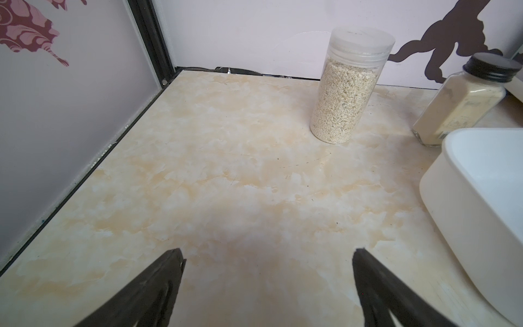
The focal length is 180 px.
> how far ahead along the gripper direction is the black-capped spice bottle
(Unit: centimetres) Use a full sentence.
Counting only the direction the gripper points, the black-capped spice bottle is ahead of the jaw tips by 15.3 centimetres.
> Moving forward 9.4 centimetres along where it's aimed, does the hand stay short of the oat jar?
yep
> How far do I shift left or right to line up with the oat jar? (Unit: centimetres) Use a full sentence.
To be in line with the oat jar, the fingertips should slide 9.4 centimetres right.
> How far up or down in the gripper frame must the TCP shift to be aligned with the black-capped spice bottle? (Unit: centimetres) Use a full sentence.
The gripper-frame vertical offset from the gripper line to the black-capped spice bottle comes out to 4.3 centimetres up.
